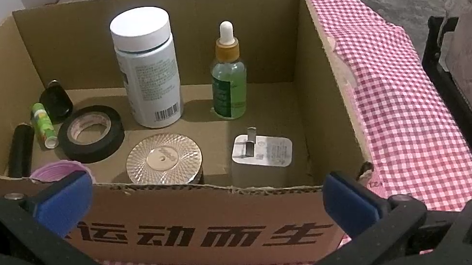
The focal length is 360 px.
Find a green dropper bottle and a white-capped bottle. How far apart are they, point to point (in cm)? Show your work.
Green dropper bottle: pixel (228, 80), depth ≈ 33.0 cm
White-capped bottle: pixel (148, 65), depth ≈ 31.1 cm
Offset in the image plane ≈ 7.1 cm
Depth offset = 33.0 − 31.1 = 1.9 cm
Distance = √(offset in the image plane² + depth offset²) = √(7.1² + 1.9²) = 7.3 cm
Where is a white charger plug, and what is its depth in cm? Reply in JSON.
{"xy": [261, 157], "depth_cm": 25.9}
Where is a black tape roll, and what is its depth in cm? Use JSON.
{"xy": [91, 133], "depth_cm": 35.5}
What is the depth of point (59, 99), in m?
0.389
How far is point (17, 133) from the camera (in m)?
0.342
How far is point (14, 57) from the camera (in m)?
0.360
